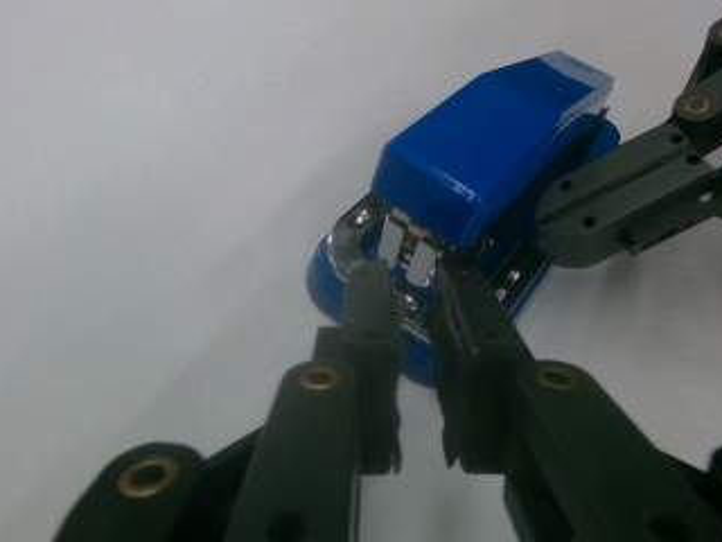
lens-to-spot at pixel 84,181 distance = 6 inches
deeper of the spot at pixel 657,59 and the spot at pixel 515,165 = the spot at pixel 657,59
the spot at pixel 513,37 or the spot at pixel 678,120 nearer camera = the spot at pixel 678,120
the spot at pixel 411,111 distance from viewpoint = 8 inches
